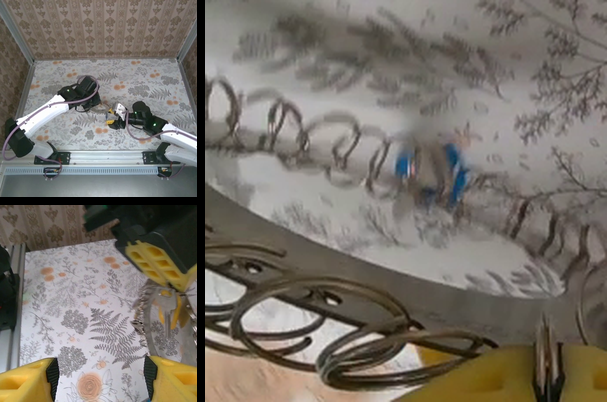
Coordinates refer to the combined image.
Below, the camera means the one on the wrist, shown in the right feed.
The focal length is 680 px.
Checking: how far is the blurred blue key at 431,172 from my camera right now? Give it in cm. Just the number. Answer: 28.6
Say the depth of the point at 364,90. Give it in cm. Just the number. Answer: 26.8
When you look at this picture and think about how far things are from the camera, which would you say is nearer, the point at 269,153 or the point at 557,376? Answer: point at 557,376
The point at 522,268 is how far from the camera? Give it in cm. Just the number. Answer: 31.2
If you stretched a string from the point at 557,376 straight to the blurred blue key at 431,172, how long would it be? Give it in cm. Just the number. Answer: 20.8
How long would a straight line from the point at 269,153 to the point at 557,189 be? Give it in cm. Just the number. Answer: 12.7
Let me know the depth of the point at 565,4. Give it in cm. Just the number. Answer: 28.5
Work out how far the point at 477,192 is from the camera's viewpoint. Give it in cm. Just the number. Answer: 29.5
